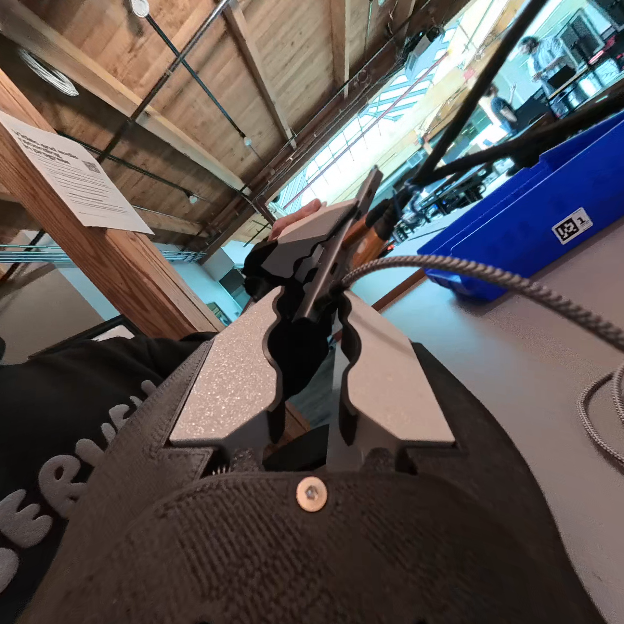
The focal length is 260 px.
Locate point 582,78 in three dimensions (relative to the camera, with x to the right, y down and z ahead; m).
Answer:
(3.629, -3.124, 3.507)

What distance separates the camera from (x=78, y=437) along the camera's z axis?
0.288 metres

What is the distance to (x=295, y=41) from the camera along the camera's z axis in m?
3.338

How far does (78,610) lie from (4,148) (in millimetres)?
1315

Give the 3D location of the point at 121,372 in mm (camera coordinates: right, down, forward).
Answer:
(-280, 89, 385)

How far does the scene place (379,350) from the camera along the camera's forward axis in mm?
89

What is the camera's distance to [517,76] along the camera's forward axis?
13.996 feet

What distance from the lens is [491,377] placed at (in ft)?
0.872

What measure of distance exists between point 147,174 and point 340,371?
13.426 ft

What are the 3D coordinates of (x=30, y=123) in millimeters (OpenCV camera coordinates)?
(-932, -623, 866)

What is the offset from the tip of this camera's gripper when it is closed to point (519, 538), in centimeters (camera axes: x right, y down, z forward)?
(3.8, 5.5, -10.5)

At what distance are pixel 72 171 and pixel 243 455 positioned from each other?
1232mm

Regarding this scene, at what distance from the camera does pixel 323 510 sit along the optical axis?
0.048 m

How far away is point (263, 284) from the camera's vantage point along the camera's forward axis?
0.802 ft

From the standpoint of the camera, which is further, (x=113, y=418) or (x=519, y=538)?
(x=113, y=418)

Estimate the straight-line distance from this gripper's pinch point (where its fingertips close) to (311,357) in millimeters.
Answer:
161

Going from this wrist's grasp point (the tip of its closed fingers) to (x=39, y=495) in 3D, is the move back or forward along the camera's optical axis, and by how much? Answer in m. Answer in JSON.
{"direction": "forward", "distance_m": 0.088}

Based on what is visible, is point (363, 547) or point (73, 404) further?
point (73, 404)

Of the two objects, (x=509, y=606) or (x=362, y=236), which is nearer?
(x=509, y=606)

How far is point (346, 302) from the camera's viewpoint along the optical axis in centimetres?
11.6

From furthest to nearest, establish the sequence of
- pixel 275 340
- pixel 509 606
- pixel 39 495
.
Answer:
1. pixel 39 495
2. pixel 275 340
3. pixel 509 606

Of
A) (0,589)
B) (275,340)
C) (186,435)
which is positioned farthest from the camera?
(0,589)

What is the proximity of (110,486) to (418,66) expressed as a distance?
245.46 inches

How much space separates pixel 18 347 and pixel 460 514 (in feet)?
14.501

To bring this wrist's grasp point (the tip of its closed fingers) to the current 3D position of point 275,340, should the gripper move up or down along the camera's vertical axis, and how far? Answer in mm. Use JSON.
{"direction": "down", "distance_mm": 26}

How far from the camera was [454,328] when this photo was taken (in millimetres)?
397

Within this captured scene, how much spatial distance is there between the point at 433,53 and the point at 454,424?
20.561ft
